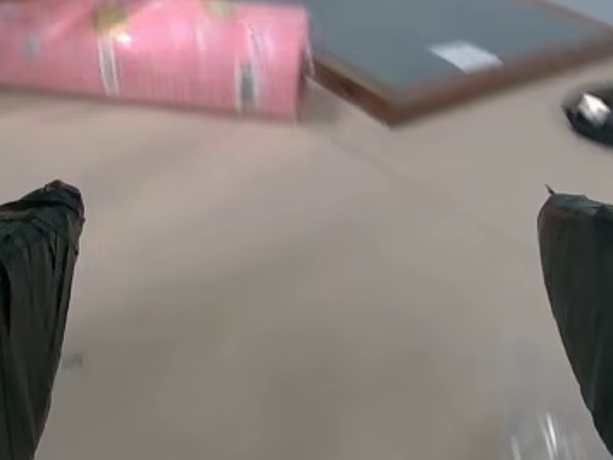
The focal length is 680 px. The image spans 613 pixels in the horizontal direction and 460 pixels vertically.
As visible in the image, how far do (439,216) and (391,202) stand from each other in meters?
0.025

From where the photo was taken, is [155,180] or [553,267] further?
[155,180]

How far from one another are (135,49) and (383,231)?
17.6 cm

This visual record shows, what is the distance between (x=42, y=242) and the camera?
8.3 centimetres

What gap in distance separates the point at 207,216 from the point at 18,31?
17.0cm

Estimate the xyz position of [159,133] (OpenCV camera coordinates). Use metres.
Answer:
(-0.084, -0.055, 0.381)

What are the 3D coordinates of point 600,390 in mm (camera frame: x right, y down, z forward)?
(36, 19, 89)

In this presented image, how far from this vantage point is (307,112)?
1.372 ft

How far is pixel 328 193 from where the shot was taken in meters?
0.354

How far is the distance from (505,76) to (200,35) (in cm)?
21.1

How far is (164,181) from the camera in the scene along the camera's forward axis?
13.67 inches

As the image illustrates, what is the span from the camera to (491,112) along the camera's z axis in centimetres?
44.3

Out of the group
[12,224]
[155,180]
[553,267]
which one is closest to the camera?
[12,224]

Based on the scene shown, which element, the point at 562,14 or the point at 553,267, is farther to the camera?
the point at 562,14

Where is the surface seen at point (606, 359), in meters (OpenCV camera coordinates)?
(0.036, 0.015, 0.087)

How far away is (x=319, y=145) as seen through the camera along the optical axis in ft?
1.274

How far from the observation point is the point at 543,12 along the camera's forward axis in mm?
576

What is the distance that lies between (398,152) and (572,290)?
0.301 metres

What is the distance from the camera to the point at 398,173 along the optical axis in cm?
37.6

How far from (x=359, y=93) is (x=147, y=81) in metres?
0.132

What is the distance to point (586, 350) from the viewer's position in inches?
3.65

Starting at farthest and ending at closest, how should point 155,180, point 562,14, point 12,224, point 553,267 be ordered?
1. point 562,14
2. point 155,180
3. point 553,267
4. point 12,224
